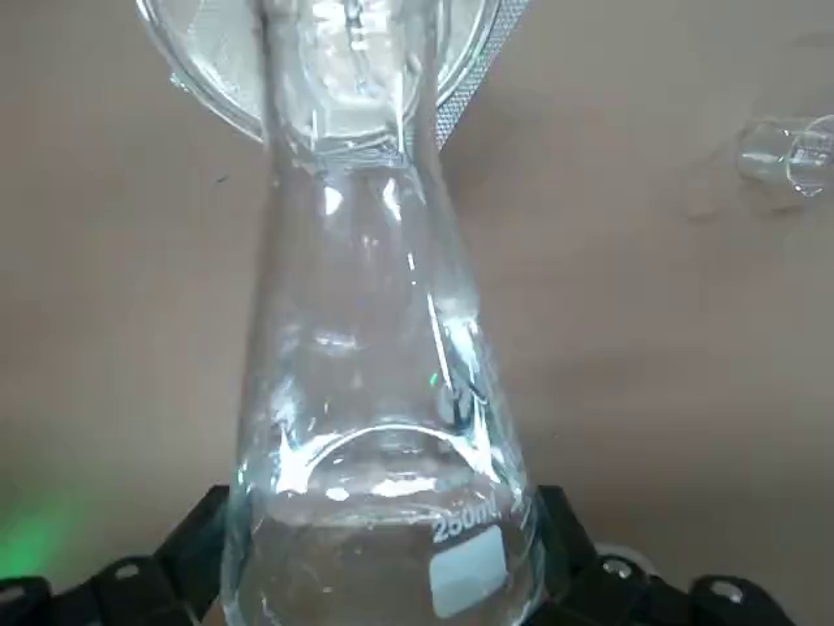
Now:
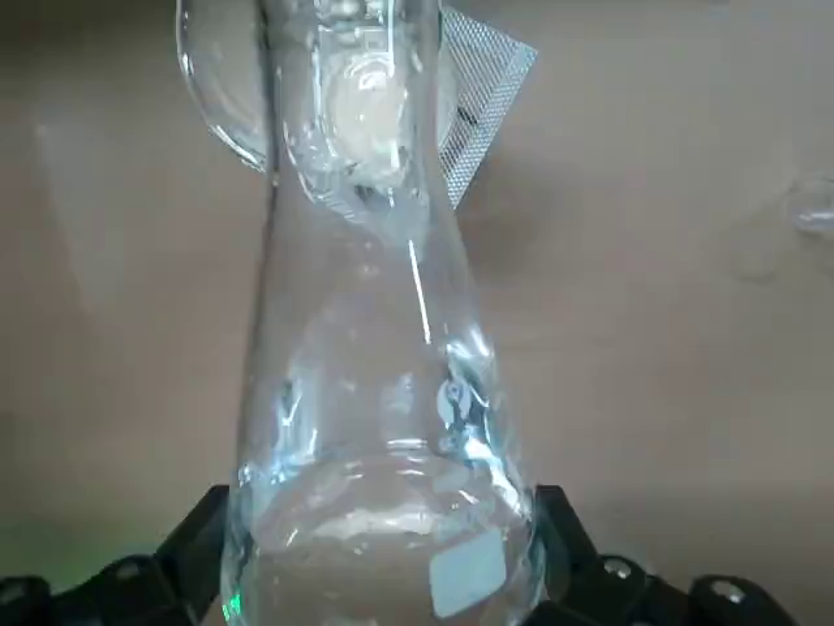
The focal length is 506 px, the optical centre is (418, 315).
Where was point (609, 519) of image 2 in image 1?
[545, 440]
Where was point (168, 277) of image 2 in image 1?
[61, 204]
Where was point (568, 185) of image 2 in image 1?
[533, 115]
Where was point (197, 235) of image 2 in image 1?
[95, 153]
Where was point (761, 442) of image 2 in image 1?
[681, 368]
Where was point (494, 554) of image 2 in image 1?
moved
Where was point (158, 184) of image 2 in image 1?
[30, 82]
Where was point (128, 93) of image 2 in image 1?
out of view
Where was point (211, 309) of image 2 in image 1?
[122, 243]
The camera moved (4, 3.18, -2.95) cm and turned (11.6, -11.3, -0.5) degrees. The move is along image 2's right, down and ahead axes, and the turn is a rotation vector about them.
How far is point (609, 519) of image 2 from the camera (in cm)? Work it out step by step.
In image 1: (545, 440)
Lens distortion: small
With the camera's turn undone = (545, 440) rotated by (-11.6, 11.3, 0.5) degrees = (672, 573)
Parallax in x = 672 - 609 = 63 px
Pixels from centre = 672 - 418 = 254 px
Depth = (focal length × move right - pixels from centre × move ahead) / parallax = (506 × 4 - 254 × (-2.95)) / 63 = (2024 - (-749.3)) / 63 = 2773.3 / 63 = 44.0 cm
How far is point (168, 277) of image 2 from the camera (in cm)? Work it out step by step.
In image 1: (61, 204)
Lens distortion: small
With the camera's turn undone = (61, 204) rotated by (-11.6, 11.3, 0.5) degrees = (200, 312)
Parallax in y = 312 - 277 = 35 px
Pixels from centre = 312 - 315 = -3 px
Depth = (focal length × move down - pixels from centre × move ahead) / parallax = (506 × 3.18 - (-3) × (-2.95)) / 35 = (1609.08 - 8.85) / 35 = 1600.23 / 35 = 45.7 cm
